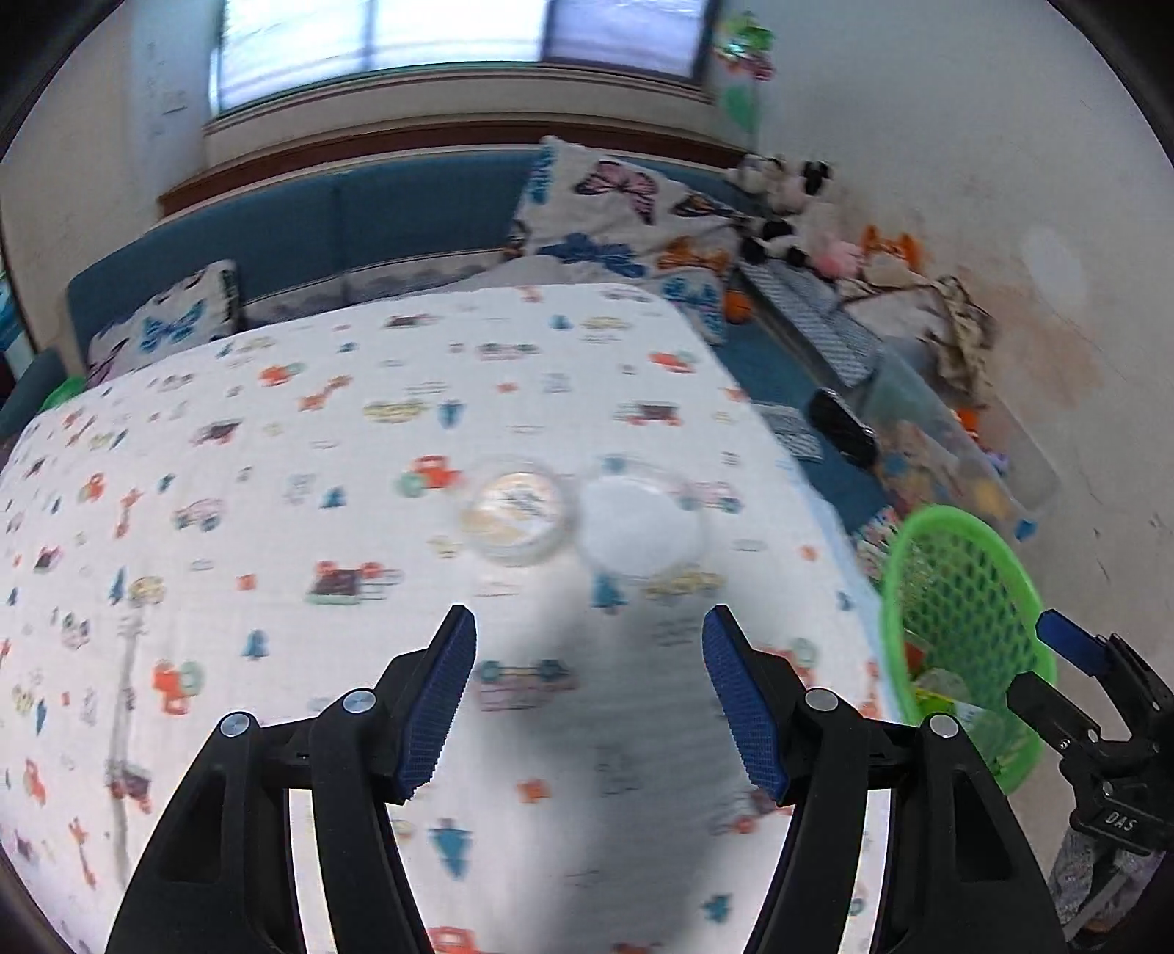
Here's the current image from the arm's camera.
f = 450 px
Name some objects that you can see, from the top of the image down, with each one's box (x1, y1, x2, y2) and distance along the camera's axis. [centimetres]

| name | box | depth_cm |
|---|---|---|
| white butterfly pillow | [506, 136, 741, 344] | 91.8 |
| blue sofa | [0, 146, 752, 440] | 82.3 |
| stuffed animal toy | [861, 224, 925, 274] | 77.5 |
| beige cloth | [844, 287, 951, 341] | 73.2 |
| orange ball | [723, 290, 753, 324] | 107.8 |
| clear plastic storage box | [853, 347, 1059, 541] | 63.1 |
| clear round plastic container | [577, 454, 707, 583] | 28.7 |
| clear round plastic container | [454, 457, 575, 567] | 27.1 |

